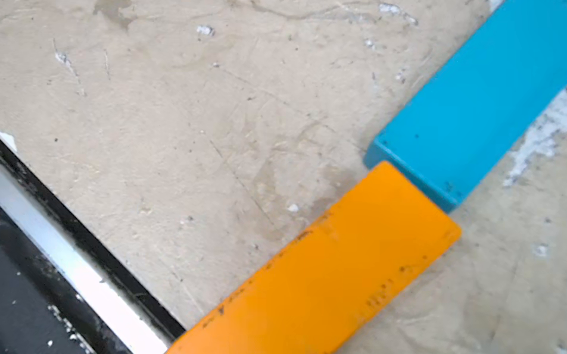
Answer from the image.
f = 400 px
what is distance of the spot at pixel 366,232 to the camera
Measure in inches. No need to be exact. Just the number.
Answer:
5
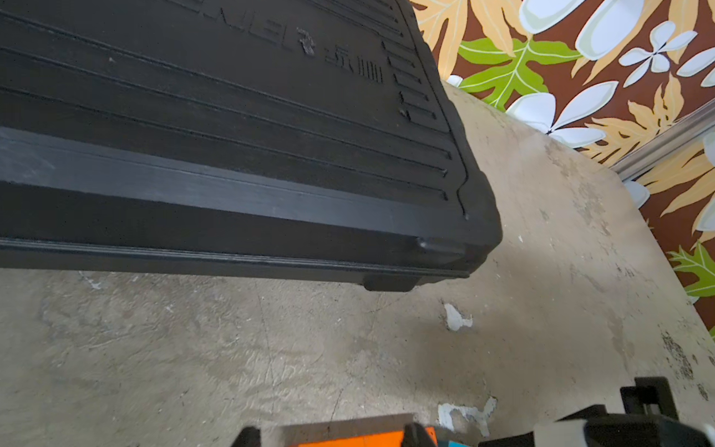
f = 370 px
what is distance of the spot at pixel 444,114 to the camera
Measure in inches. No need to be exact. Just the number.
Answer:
11
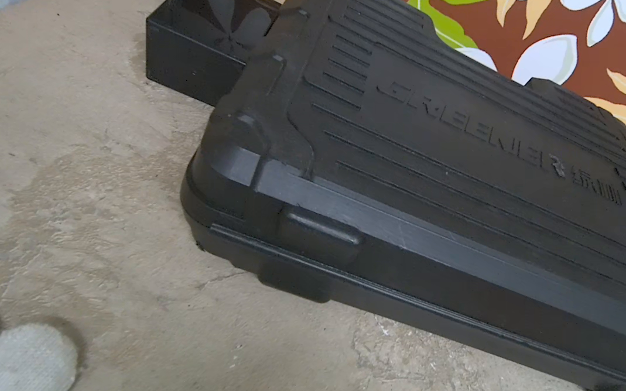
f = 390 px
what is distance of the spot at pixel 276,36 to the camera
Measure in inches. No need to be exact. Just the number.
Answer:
10
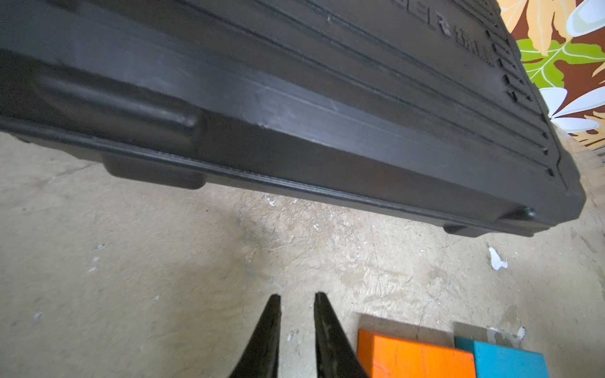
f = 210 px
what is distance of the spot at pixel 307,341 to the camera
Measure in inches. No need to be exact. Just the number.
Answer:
5
